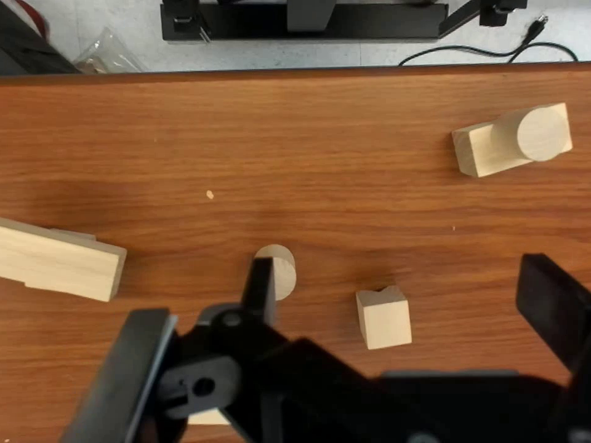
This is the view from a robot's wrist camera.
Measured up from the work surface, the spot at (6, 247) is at 4.0 cm.
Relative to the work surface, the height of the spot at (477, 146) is 3.0 cm.
